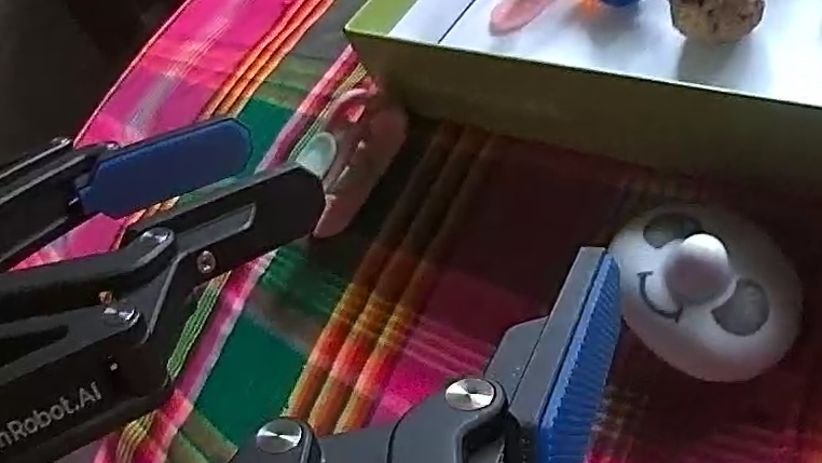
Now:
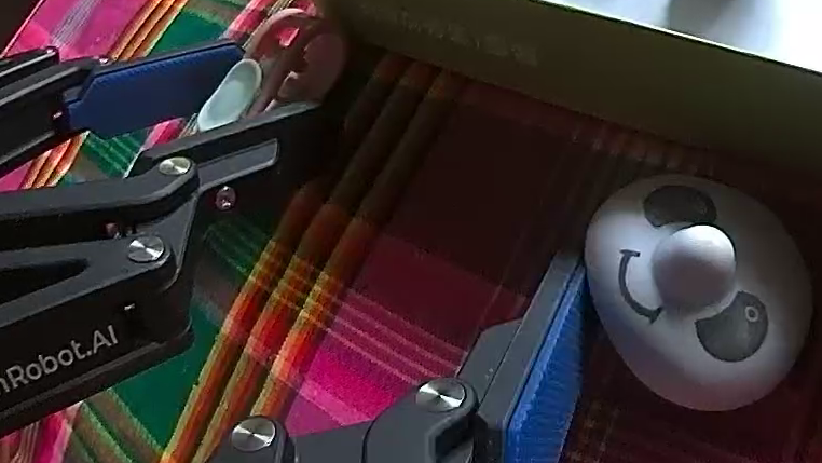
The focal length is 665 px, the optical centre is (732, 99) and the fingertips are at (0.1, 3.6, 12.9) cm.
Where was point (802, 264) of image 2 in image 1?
[792, 270]
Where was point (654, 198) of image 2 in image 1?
[654, 223]
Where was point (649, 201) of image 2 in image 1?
[650, 226]
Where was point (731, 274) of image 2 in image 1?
[729, 273]
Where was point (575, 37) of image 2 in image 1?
[598, 94]
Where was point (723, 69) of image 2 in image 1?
[722, 110]
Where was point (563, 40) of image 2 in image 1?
[588, 98]
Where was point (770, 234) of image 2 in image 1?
[764, 247]
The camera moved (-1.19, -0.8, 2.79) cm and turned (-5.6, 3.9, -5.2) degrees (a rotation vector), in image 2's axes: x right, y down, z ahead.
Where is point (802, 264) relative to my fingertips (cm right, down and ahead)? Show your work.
Same point in image 1: (792, 270)
Lens distortion: small
With the camera's turn undone = (792, 270) rotated by (5.6, -3.9, 5.2) degrees = (733, 204)
Disparity in x = 733 - 802 = -69 px
Pixels from centre = 733 - 732 = 1 px
Depth = (focal length * move right - pixels from centre * move ahead) / disparity = (665 * (-1.19) - 1 * 2.79) / (-69) = (-791.35 - 2.79) / (-69) = -794.14 / (-69) = 11.5 cm
Right of the camera = (x - centre x) * depth / focal length = (802 - 732) * 11.5 / 665 = 1.2 cm
Down from the camera = (y - centre y) * depth / focal length = (264 - 99) * 11.5 / 665 = 2.9 cm
Offset = (right, down, depth) - fingertips = (1.2, 2.9, 11.5) - (0.1, 3.6, 12.9) = (1.1, -0.7, -1.4) cm
Between the fingers? maybe
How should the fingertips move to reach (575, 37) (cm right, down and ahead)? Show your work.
Same point in image 1: (598, 94)
Lens distortion: small
With the camera's turn undone = (598, 94) rotated by (5.6, -3.9, 5.2) degrees = (553, 14)
Disparity in y = 14 - 37 = -23 px
Pixels from centre = 14 - 99 = -85 px
Depth = (focal length * move down - pixels from centre * move ahead) / disparity = (665 * (-0.8) - (-85) * 2.79) / (-23) = (-532 - (-237.15)) / (-23) = -294.85 / (-23) = 12.8 cm
Right of the camera = (x - centre x) * depth / focal length = (575 - 732) * 12.8 / 665 = -3.0 cm
Down from the camera = (y - centre y) * depth / focal length = (37 - 99) * 12.8 / 665 = -1.2 cm
Offset = (right, down, depth) - fingertips = (-3.0, -1.2, 12.8) - (0.1, 3.6, 12.9) = (-3.1, -4.8, -0.1) cm
Between the fingers? no
